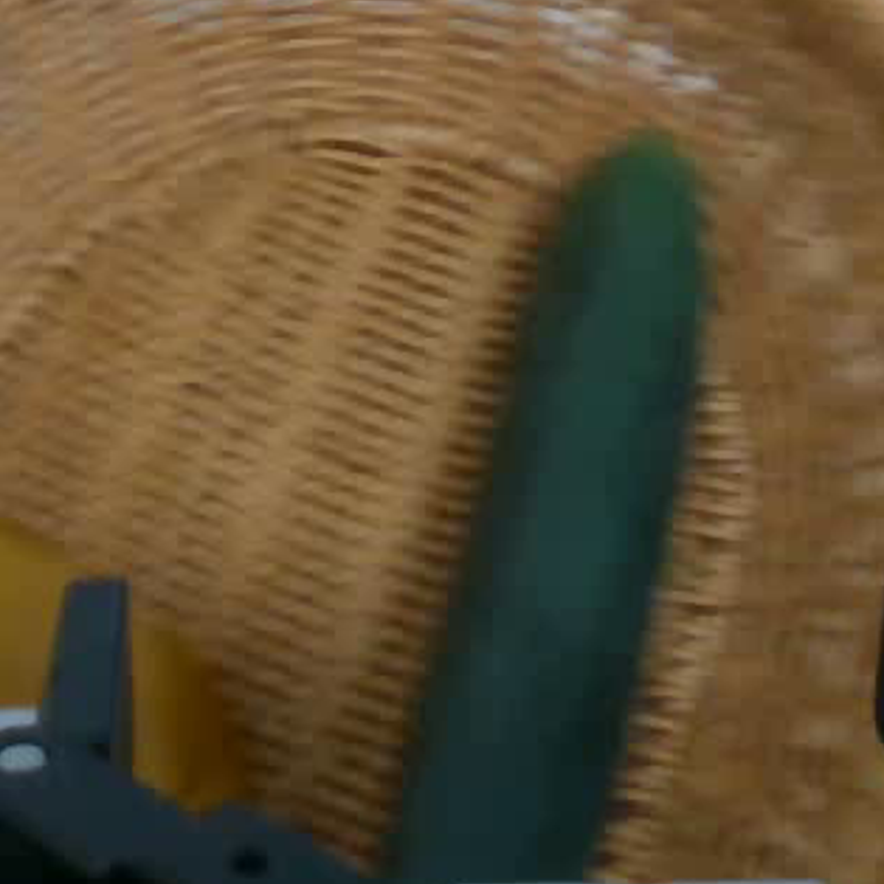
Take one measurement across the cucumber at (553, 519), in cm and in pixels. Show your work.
Real size ≈ 3.3 cm
Edge pixels: (480, 501), (666, 548)
Apparent size = sqrt((666 - 480)^2 + (548 - 501)^2) = 192 px
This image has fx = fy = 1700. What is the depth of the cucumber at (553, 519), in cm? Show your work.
Distance from the camera = focal length * real size / apparent size = 1700 * 3.3 / 192 = 29.2 cm
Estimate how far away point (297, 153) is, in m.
0.387
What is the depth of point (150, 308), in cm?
38.1
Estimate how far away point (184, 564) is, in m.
0.357
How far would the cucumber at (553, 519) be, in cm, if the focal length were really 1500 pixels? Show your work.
Distance from the camera = focal length * real size / apparent size = 1500 * 3.3 / 192 = 25.8 cm
